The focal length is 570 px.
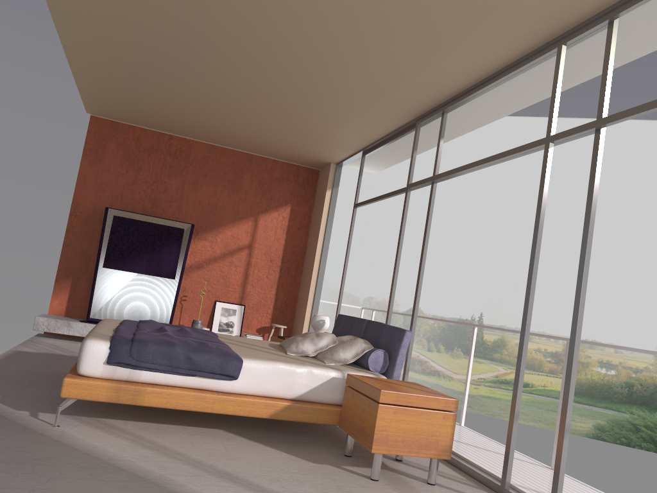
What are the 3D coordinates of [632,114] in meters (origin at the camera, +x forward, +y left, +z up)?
(3.24, -1.73, 0.75)

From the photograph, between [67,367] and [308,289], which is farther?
[308,289]

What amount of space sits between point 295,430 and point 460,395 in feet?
67.2

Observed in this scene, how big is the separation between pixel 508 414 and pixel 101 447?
22.1 m

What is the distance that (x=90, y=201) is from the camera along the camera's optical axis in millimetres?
8103

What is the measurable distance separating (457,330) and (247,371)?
21137mm

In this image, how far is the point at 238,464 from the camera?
135 inches

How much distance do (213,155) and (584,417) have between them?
1930 cm

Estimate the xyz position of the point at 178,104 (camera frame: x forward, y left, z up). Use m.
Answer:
(7.02, 1.86, 1.75)

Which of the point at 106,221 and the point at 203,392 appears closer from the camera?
the point at 203,392

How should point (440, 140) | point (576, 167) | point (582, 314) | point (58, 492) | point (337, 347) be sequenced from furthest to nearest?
point (576, 167)
point (440, 140)
point (337, 347)
point (582, 314)
point (58, 492)

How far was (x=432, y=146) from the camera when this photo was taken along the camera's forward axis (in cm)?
700

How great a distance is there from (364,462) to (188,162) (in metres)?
5.85

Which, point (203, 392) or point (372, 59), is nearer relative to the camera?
point (203, 392)

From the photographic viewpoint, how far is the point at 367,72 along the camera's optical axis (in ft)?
16.9

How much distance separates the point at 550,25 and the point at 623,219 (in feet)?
69.4

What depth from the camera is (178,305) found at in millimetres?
8402

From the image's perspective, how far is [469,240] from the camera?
80.4 ft

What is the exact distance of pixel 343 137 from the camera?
7.26m

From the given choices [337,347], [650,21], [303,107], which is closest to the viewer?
[650,21]

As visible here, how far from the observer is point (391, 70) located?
505 centimetres

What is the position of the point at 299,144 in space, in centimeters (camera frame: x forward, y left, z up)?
(793, 41, 142)

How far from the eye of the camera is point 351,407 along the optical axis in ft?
13.0
